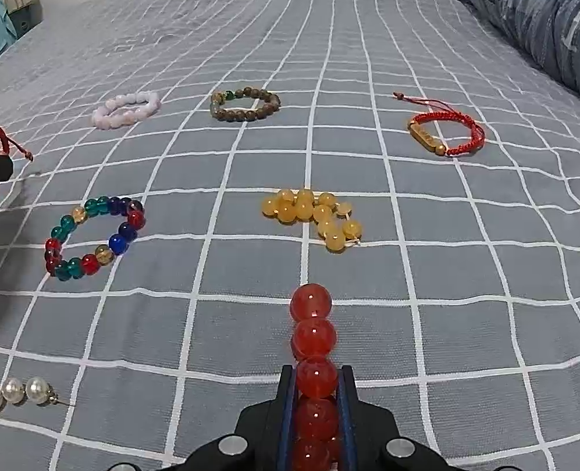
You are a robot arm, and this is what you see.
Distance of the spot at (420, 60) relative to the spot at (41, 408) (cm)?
About 50.7cm apart.

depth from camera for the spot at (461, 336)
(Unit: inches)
The depth is 5.4in.

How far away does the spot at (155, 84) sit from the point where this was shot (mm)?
Depth: 361mm.

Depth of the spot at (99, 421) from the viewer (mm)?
The depth is 114mm.

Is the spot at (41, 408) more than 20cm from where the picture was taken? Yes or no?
No.

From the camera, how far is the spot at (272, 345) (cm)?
Roughly 14.0cm from the viewpoint.

